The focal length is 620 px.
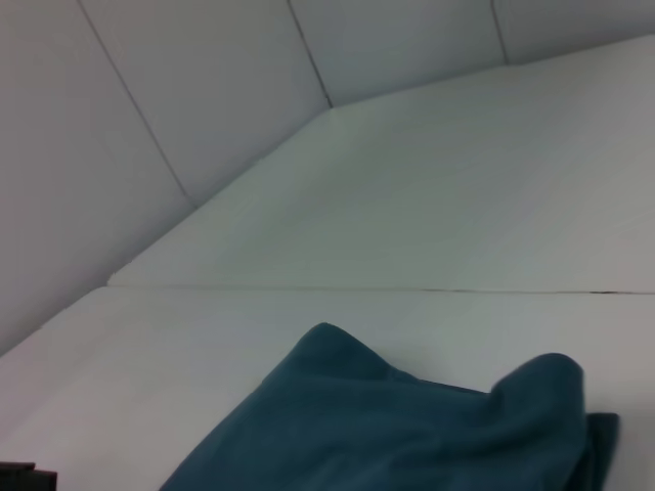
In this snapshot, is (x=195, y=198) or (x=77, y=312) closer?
(x=77, y=312)

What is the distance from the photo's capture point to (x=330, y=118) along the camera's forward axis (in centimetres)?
120.1

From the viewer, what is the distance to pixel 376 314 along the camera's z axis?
0.524m

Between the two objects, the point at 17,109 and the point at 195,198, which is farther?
the point at 195,198

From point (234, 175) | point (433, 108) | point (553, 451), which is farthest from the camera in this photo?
point (234, 175)

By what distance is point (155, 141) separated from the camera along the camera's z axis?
101.3 centimetres

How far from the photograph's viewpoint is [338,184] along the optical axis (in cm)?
84.9

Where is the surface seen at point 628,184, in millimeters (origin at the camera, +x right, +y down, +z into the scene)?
(254, -54, 539)

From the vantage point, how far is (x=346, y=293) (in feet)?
1.890

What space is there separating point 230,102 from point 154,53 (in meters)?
0.160

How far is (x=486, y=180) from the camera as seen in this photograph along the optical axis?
66.3 centimetres

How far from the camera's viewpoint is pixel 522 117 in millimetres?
781

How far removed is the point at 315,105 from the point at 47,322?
2.168 ft

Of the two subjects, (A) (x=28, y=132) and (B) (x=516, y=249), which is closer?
(B) (x=516, y=249)

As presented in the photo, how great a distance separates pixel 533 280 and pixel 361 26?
0.786 metres

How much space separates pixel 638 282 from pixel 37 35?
2.727 feet

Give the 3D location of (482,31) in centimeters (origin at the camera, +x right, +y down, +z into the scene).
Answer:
(23.9, -34.7, 100.2)

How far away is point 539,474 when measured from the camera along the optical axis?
0.990 feet

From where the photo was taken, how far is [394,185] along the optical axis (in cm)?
76.0

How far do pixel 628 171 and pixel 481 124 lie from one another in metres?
0.289

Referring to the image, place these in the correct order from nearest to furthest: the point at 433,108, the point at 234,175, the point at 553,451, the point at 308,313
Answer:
the point at 553,451 < the point at 308,313 < the point at 433,108 < the point at 234,175

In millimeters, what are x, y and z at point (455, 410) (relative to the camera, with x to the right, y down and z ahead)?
(69, 92, 352)

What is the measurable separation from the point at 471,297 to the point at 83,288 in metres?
0.663
